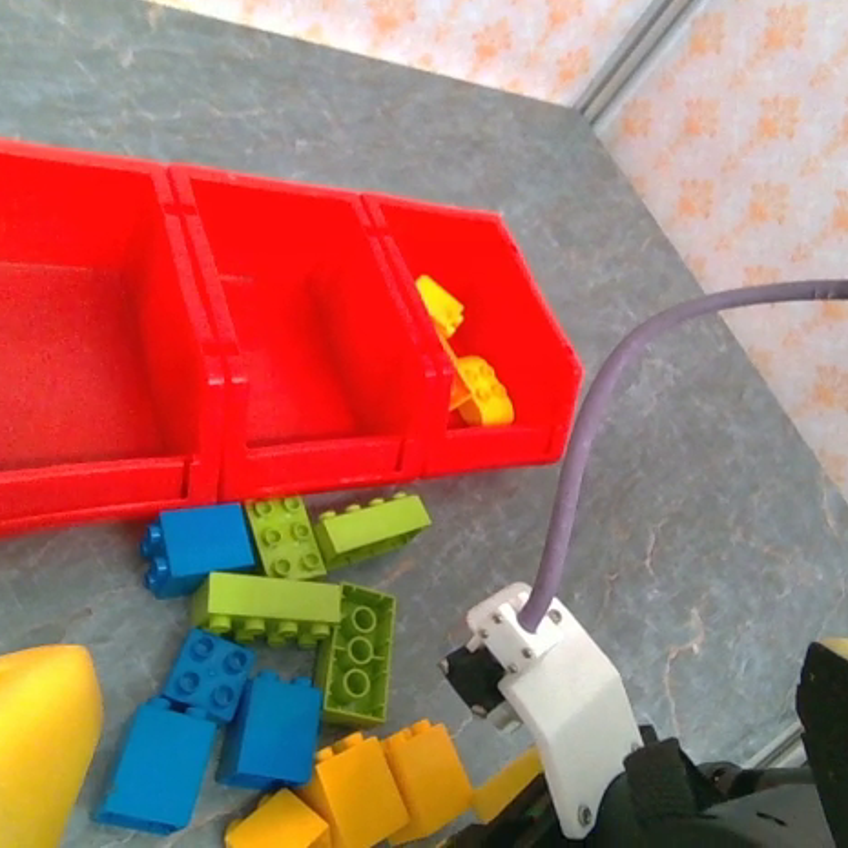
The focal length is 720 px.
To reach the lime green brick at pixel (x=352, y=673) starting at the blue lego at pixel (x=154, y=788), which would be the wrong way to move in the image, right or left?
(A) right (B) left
(B)

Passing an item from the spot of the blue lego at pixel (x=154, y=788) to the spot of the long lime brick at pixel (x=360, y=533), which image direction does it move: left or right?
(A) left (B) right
(B)

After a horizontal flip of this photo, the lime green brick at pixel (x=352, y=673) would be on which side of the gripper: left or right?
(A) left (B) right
(B)

